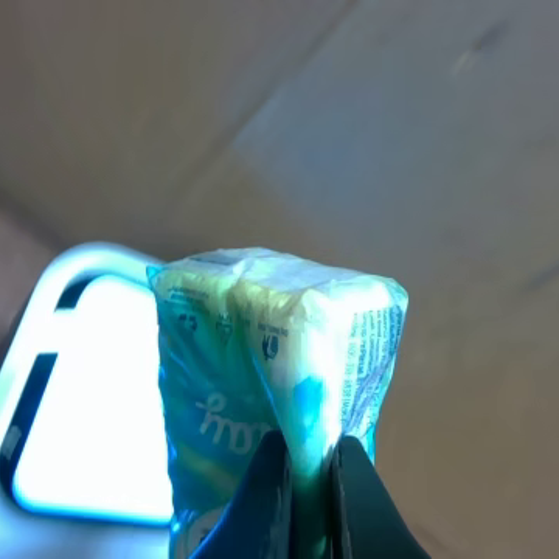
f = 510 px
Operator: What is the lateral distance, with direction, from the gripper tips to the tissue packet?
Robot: 0.3 inches left
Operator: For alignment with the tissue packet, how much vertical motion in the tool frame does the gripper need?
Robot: 1.2 inches up
